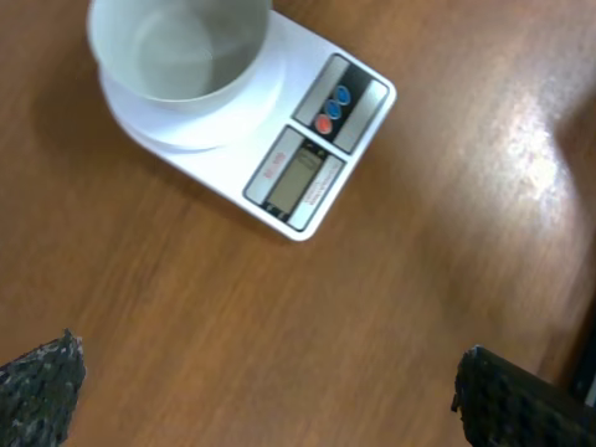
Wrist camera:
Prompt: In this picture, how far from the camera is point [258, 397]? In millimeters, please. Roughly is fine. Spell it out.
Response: Three hundred three millimetres

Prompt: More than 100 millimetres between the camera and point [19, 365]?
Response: No

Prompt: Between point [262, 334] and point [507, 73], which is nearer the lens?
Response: Point [262, 334]

